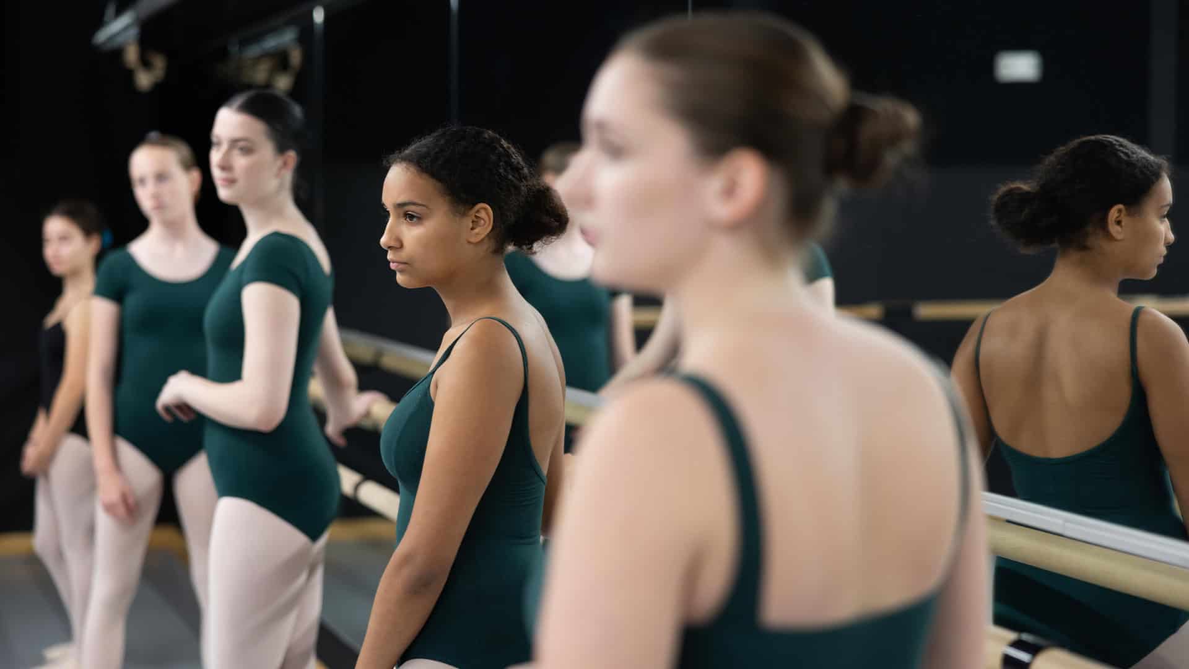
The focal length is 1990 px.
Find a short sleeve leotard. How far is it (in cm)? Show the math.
Pixel: (297, 437)
Edge pixels: (264, 237), (281, 518)
Size in the image = √((281 - 264)² + (518 - 237)²) = 282 px
Actual size ≈ 52.0 cm
Depth = focal length × actual size / size in the image = 1990 × 52.0 / 282 = 367.0 cm
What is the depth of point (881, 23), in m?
3.002
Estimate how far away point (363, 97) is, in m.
5.363
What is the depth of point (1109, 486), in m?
2.613
